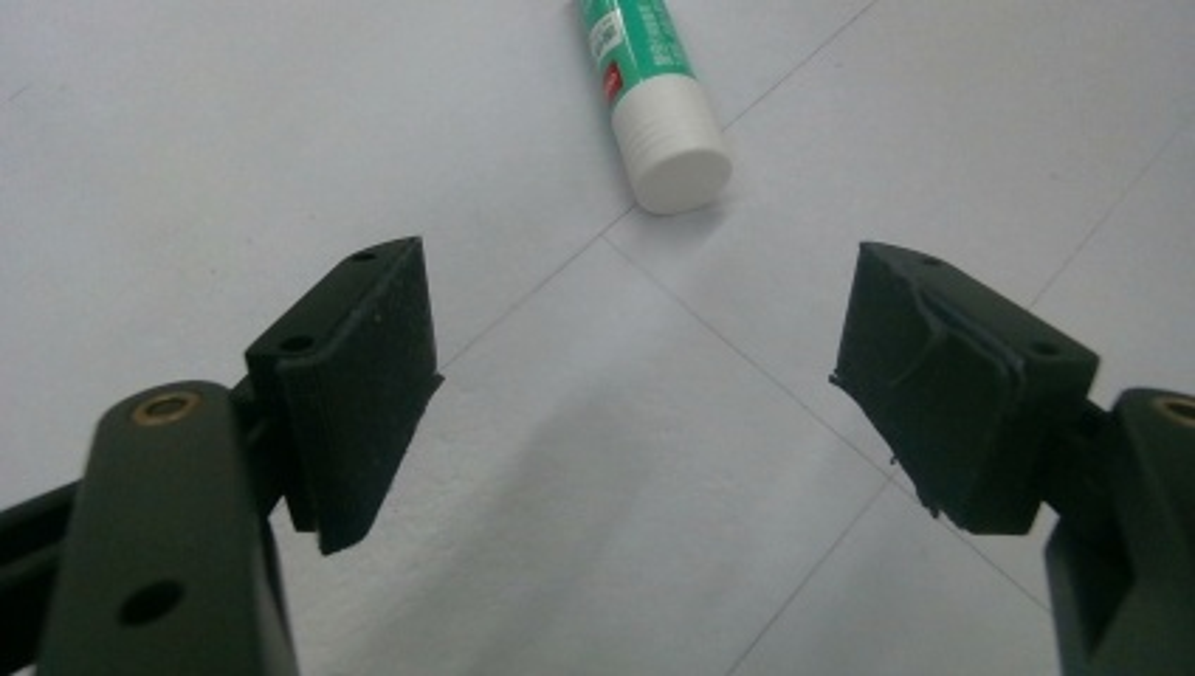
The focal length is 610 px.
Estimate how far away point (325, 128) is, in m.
0.186
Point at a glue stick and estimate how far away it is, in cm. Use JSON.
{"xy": [669, 139], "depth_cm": 14.8}
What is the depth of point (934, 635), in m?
0.122
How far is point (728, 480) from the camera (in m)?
0.137
